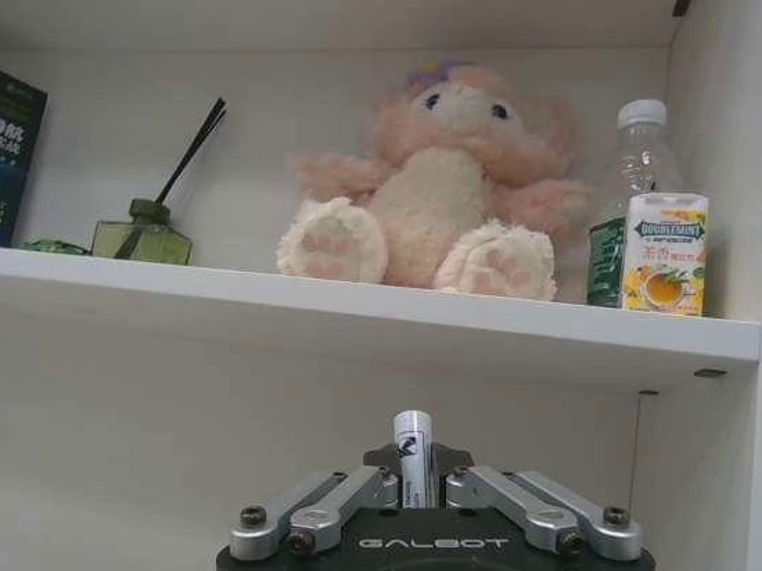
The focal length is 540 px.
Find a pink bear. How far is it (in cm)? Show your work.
Pixel: (457, 207)
Opposite edges: (299, 161), (587, 190)
Size in pixels = sqrt((587 - 299)^2 + (190 - 161)^2) = 289 px
Physical size ≈ 23.1 cm
Distance = focal length * physical size / size in pixels = 540 * 23.1 / 289 = 43.2 cm
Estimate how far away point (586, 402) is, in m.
0.48
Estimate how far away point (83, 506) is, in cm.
56.8
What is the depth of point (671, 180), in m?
0.36
